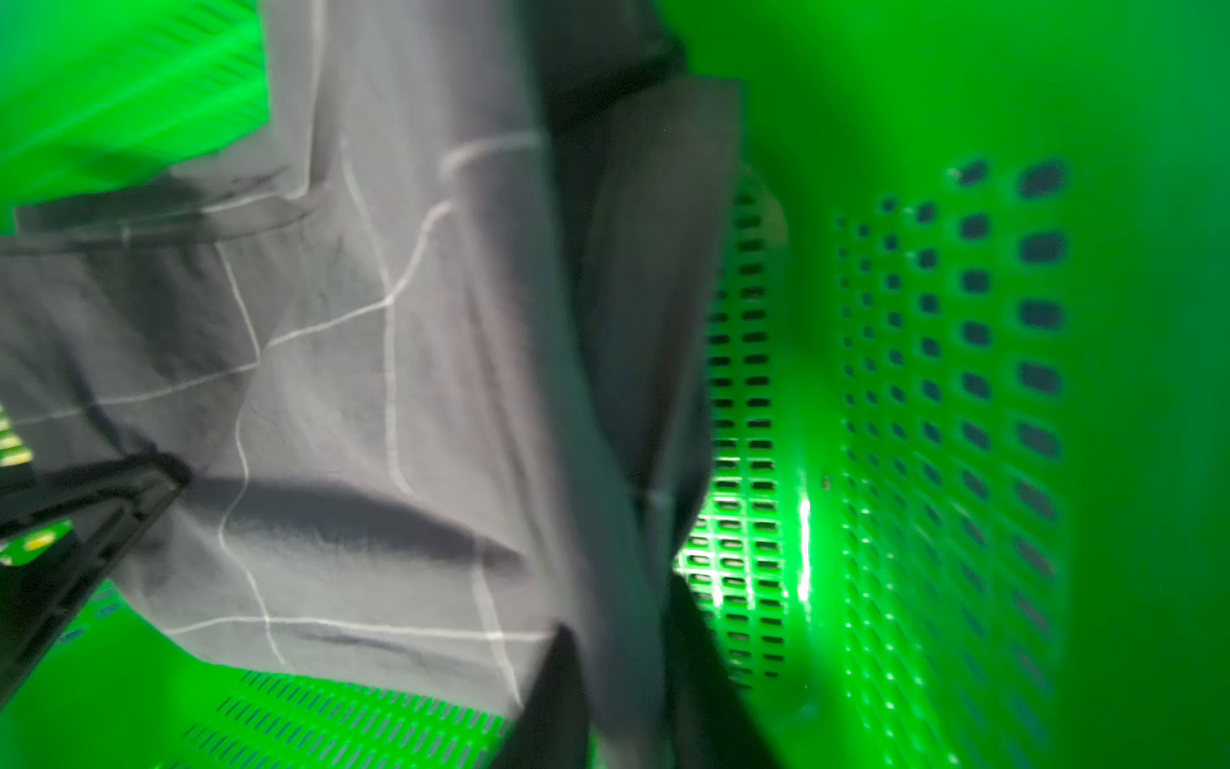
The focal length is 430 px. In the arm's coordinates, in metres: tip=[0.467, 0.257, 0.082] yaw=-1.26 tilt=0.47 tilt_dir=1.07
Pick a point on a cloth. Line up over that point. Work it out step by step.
Cloth: pixel (356, 372)
Going straight down, the gripper lands at: (614, 617)
Offset right in the image ≈ -0.070 m
Offset up in the image ≈ 0.048 m
Image right, in the arm's axes = (cos(yaw), sin(yaw)) = (cos(-1.26), sin(-1.26)) = (0.306, -0.952)
Image up, in the arm's axes = (-sin(yaw), cos(yaw)) = (0.952, 0.306)
Move = offset right · image right + offset up · image up = -0.070 · (0.306, -0.952) + 0.048 · (0.952, 0.306) = (0.024, 0.081) m
New position = tip + move = (0.467, 0.257) + (0.024, 0.081) = (0.491, 0.338) m
Distance to move = √(0.024² + 0.081²) = 0.084 m
Already lined up (within 0.02 m)? 0.084 ≥ 0.02, so no
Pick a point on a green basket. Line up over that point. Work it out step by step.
Green basket: pixel (911, 132)
Going straight down, the gripper lands at: (614, 617)
Offset right in the image ≈ 0.051 m
Offset up in the image ≈ 0.092 m
Image right, in the arm's axes = (cos(yaw), sin(yaw)) = (cos(-1.26), sin(-1.26)) = (0.306, -0.952)
Image up, in the arm's axes = (-sin(yaw), cos(yaw)) = (0.952, 0.306)
Move = offset right · image right + offset up · image up = 0.051 · (0.306, -0.952) + 0.092 · (0.952, 0.306) = (0.103, -0.020) m
New position = tip + move = (0.467, 0.257) + (0.103, -0.020) = (0.570, 0.237) m
Distance to move = √(0.103² + (-0.020)²) = 0.105 m
Already lined up (within 0.02 m)? 0.105 ≥ 0.02, so no
